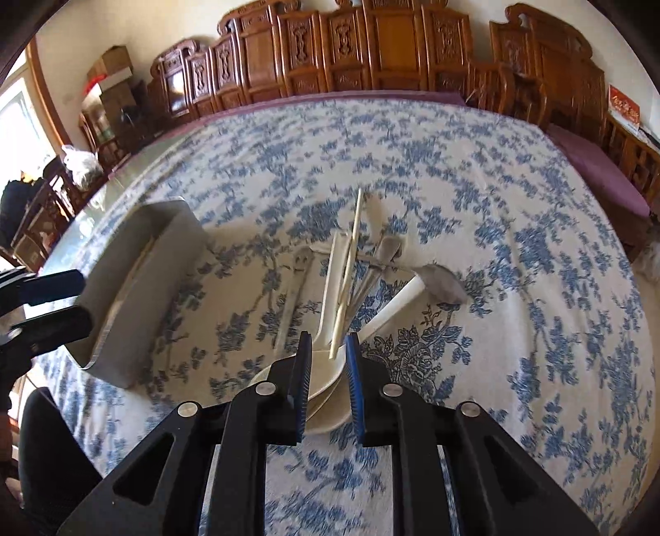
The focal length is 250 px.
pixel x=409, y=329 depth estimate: 6.8 in.
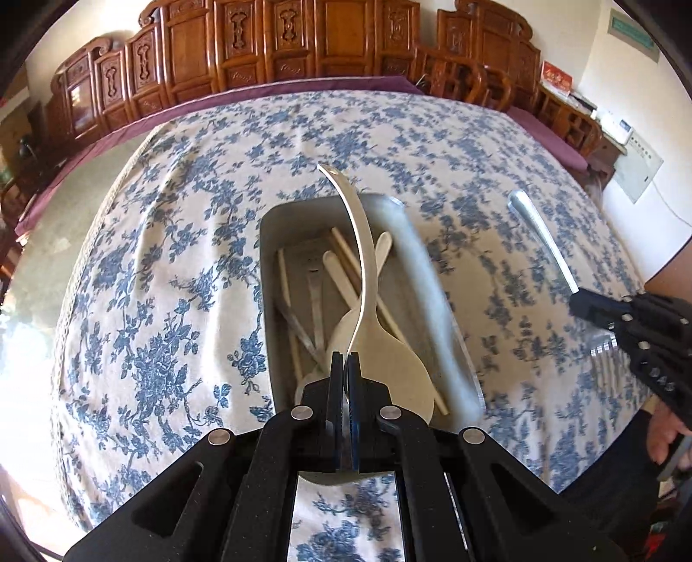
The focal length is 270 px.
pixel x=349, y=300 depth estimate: 8.5 in.
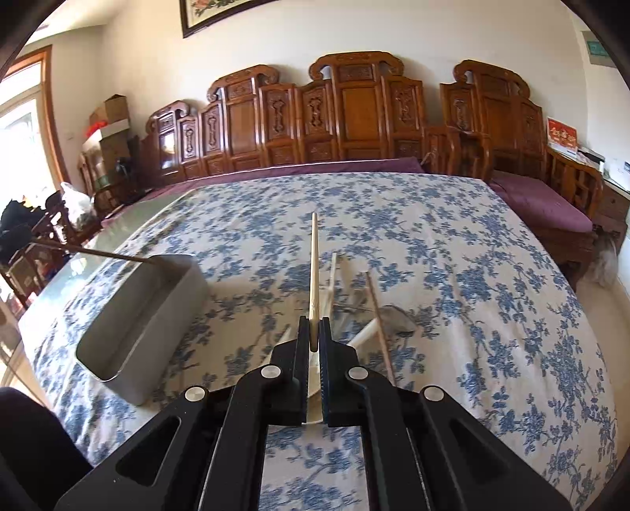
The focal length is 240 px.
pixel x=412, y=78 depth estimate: 36.6 in.
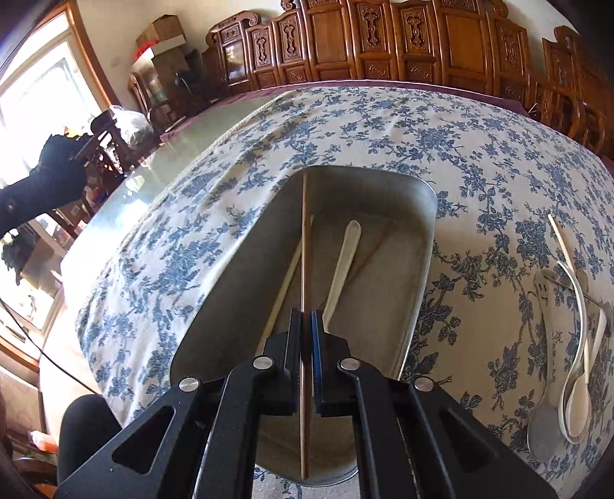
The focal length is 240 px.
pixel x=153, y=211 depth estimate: 13.5 in.
